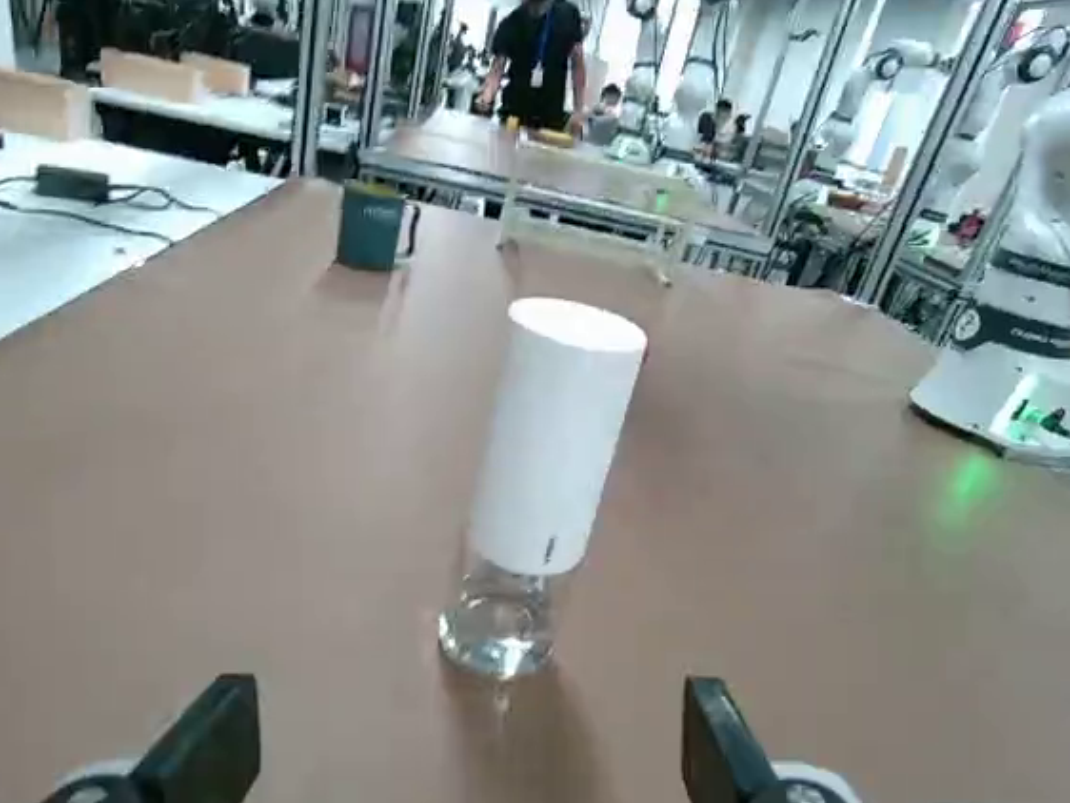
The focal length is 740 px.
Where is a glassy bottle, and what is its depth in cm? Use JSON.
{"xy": [499, 625], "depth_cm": 35.7}
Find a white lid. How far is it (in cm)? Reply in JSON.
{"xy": [554, 440], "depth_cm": 31.2}
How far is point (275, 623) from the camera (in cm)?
37.5
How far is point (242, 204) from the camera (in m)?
1.172
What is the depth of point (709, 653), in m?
0.425
